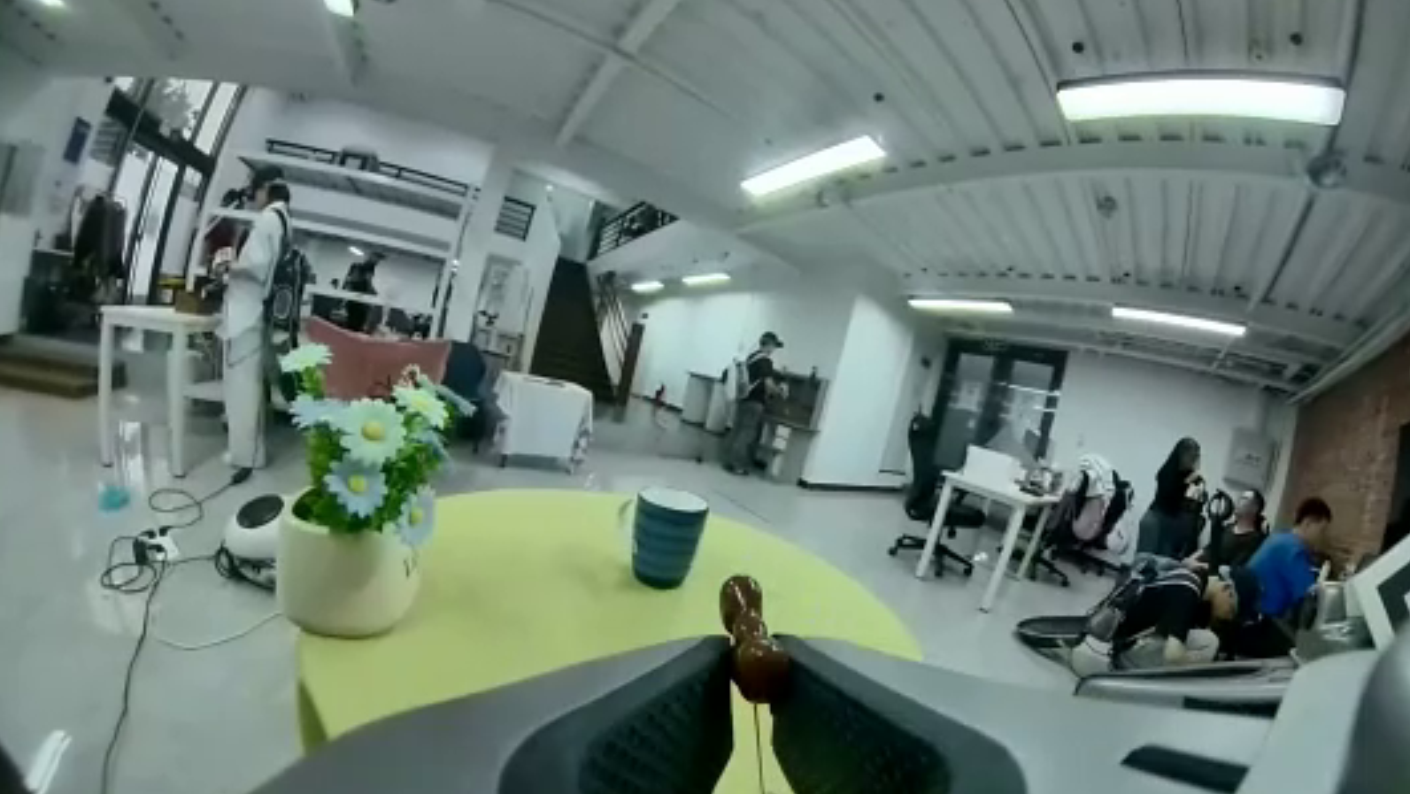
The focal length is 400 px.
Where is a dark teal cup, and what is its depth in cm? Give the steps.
Position in the image: (667, 537)
Edges: (634, 532), (696, 545)
Apparent span = sqrt((696 - 634)^2 + (545 - 532)^2) = 63 px
Real span ≈ 6.7 cm
Distance from the camera = focal length * real span / apparent span = 400 * 6.7 / 63 = 42.5 cm
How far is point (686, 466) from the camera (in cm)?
469.7
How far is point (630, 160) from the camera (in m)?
3.633
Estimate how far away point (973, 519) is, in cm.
293.7
